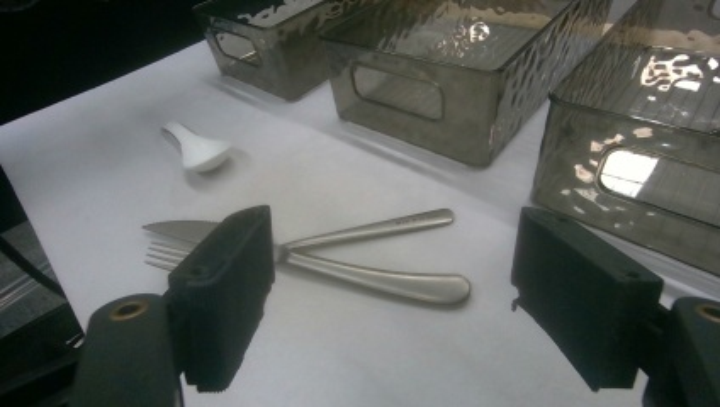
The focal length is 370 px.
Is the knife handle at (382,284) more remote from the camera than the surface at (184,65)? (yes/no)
no
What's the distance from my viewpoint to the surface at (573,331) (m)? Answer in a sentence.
I'd estimate 0.078 meters.
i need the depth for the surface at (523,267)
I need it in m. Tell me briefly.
Looks like 0.096 meters.
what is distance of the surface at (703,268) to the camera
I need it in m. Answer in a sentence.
The camera is 0.187 meters from the surface at (703,268).
